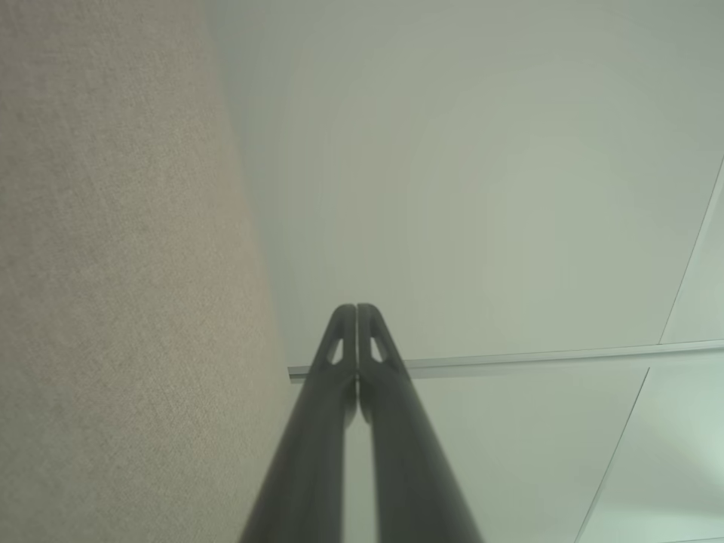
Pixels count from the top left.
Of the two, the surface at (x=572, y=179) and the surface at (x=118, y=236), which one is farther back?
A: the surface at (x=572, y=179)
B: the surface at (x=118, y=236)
A
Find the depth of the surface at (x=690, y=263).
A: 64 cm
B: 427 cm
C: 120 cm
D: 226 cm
A
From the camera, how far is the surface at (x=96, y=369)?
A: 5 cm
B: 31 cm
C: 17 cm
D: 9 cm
C
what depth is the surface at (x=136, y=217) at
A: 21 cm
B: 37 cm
A
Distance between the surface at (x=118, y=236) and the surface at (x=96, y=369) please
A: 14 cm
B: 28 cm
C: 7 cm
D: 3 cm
C
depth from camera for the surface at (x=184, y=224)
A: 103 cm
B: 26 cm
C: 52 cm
B
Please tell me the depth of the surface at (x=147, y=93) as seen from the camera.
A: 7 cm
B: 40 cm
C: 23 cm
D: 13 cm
C
